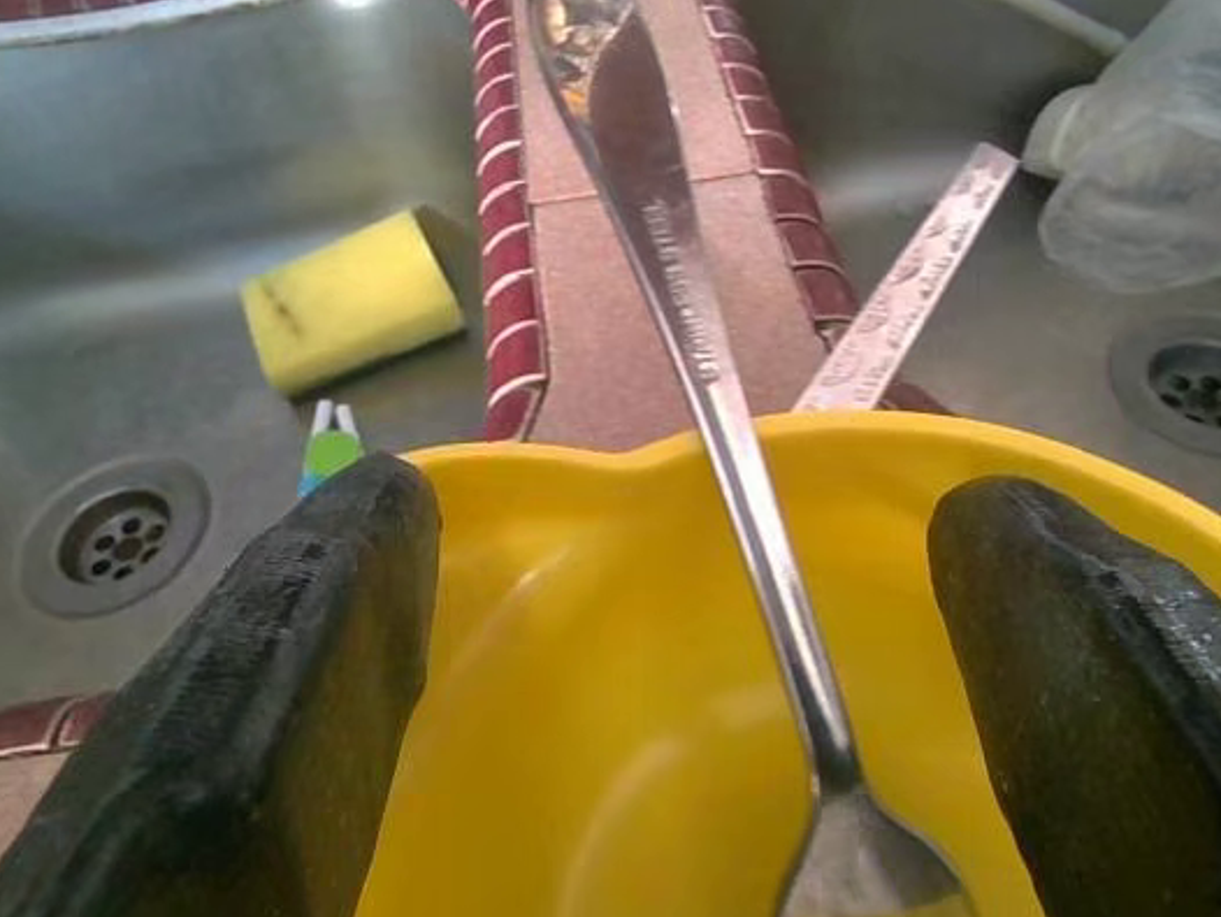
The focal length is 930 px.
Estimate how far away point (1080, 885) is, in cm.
7.5
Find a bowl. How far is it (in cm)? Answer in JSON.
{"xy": [595, 806], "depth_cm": 13.0}
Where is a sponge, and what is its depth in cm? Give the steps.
Pixel: (370, 298)
Edge pixels: (253, 340), (439, 268)
Size in the image = √((439 - 253)² + (340 - 268)²) = 199 px
Real size ≈ 9.2 cm
Distance = focal length × real size / size in the image = 930 × 9.2 / 199 = 43.0 cm
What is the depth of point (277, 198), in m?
0.44
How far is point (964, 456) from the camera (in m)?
0.11
